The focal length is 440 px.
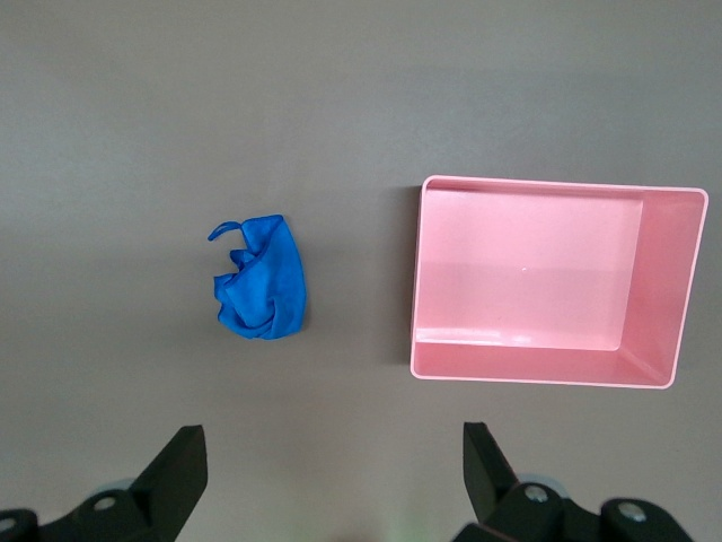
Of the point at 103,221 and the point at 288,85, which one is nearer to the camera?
the point at 288,85

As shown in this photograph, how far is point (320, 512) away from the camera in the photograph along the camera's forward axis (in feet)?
2.245

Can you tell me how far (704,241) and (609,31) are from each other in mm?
308

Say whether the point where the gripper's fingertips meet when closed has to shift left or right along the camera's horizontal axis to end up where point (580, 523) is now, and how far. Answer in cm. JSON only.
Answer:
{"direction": "right", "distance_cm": 6.1}

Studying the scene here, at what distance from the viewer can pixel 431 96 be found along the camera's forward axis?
562 mm

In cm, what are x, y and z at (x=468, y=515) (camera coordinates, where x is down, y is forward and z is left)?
(38.2, 68.2, -16.5)

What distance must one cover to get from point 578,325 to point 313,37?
52.9cm

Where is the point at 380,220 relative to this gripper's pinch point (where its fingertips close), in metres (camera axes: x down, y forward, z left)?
(-0.130, 0.430, -0.034)

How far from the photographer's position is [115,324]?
0.630 metres

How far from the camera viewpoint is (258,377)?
0.643 metres

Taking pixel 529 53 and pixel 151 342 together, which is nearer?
pixel 529 53

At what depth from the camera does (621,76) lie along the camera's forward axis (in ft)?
1.817

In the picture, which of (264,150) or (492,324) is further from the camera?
(492,324)

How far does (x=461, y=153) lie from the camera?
0.575m

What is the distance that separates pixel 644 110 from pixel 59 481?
39.72 inches

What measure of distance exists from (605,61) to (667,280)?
0.946 ft

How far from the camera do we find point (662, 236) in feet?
1.800

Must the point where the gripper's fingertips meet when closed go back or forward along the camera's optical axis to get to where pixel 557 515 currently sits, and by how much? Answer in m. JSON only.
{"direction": "back", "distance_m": 0.066}

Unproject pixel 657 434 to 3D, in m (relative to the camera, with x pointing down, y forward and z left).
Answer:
(0.242, 0.649, -0.440)

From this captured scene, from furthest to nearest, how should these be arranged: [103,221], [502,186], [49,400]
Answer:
[49,400]
[103,221]
[502,186]

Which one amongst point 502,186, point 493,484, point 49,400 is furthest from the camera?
point 49,400

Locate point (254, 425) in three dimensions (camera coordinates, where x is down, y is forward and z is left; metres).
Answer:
(0.230, 0.657, 0.165)

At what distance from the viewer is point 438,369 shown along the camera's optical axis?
1.812 ft

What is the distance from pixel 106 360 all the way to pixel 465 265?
540 mm

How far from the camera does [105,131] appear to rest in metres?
0.578

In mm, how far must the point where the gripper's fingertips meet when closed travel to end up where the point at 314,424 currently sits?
523

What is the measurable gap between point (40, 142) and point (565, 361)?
0.766 meters
